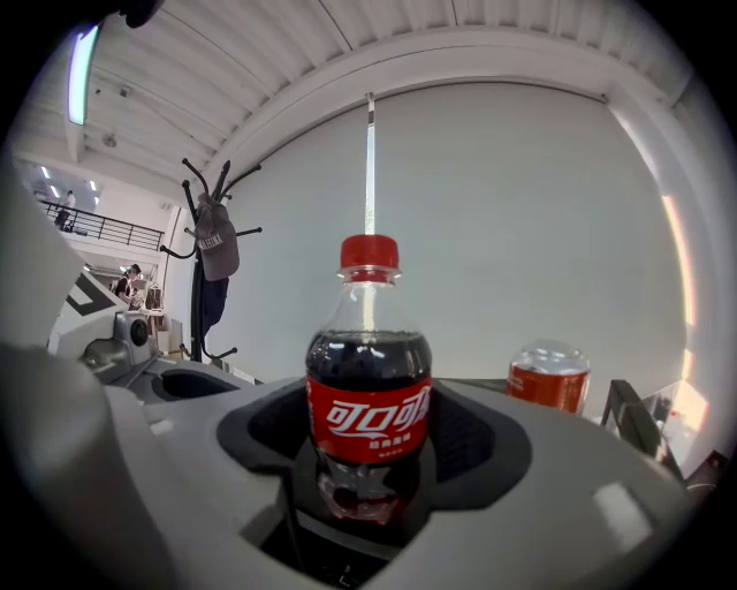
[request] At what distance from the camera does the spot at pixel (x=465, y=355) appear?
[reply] 525mm
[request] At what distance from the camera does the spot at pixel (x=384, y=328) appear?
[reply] 67mm
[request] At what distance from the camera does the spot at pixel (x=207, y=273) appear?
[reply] 409mm
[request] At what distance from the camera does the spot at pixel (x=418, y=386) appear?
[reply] 63mm
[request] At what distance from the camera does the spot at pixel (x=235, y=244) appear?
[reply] 446mm
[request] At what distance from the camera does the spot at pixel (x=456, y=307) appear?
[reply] 552mm
